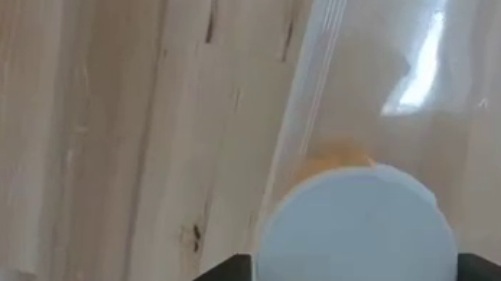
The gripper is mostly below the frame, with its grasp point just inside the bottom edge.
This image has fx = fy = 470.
**How far are the pincers' tips from the white cap?**
Around 0.008 m

